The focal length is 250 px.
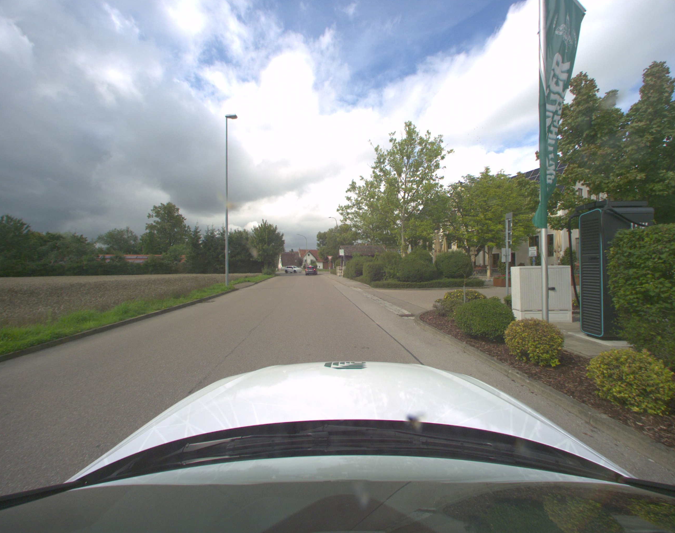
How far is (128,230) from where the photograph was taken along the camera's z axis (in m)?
75.3

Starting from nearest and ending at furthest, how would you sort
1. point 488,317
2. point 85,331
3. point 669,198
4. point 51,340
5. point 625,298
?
point 625,298, point 488,317, point 51,340, point 85,331, point 669,198

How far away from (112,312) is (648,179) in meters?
15.6

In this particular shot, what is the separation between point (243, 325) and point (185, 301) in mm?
6059

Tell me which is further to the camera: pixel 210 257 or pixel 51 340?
pixel 210 257

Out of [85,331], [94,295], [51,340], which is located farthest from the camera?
[94,295]

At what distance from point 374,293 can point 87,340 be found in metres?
10.9

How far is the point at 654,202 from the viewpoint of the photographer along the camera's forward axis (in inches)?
249

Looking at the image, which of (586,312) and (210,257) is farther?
(210,257)

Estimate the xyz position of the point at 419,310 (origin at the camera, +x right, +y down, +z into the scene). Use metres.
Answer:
(2.72, 1.44, 8.31)

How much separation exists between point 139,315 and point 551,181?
11.6 meters

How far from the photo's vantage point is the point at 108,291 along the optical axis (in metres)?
10.9

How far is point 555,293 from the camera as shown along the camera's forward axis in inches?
227

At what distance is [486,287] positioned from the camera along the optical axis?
48.1ft

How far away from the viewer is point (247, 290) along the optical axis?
57.6 feet

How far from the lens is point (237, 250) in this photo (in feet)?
151

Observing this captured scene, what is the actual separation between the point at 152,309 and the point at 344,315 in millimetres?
6977

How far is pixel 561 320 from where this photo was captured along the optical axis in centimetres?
574

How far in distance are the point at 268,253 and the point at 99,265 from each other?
25876 mm

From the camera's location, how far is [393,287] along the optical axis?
50.7 ft

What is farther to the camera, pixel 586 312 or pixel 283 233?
pixel 283 233

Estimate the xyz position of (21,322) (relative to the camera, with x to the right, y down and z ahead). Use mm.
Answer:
(-7681, 1346, 6322)

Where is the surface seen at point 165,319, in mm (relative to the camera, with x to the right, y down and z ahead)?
(-5431, 1657, 8133)
